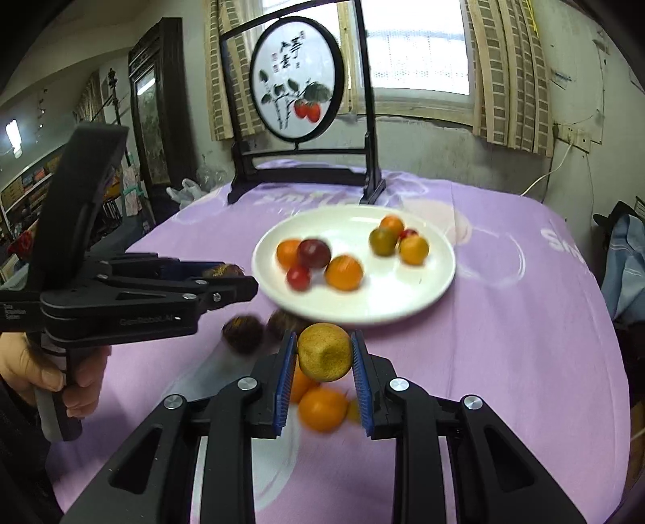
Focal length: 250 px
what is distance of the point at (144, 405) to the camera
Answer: Maybe 0.188m.
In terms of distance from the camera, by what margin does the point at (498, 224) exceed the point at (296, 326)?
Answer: Approximately 0.117m.
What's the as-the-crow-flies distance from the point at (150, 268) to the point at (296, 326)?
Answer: roughly 0.146m
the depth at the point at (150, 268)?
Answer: 0.154m.
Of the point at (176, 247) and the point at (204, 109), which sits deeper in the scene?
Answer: The point at (204, 109) is deeper.
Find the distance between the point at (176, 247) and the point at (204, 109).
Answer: Somewhere around 1.328m.
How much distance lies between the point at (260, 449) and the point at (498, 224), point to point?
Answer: Close to 0.477m.
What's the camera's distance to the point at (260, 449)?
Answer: The camera is 0.163m from the point at (260, 449).
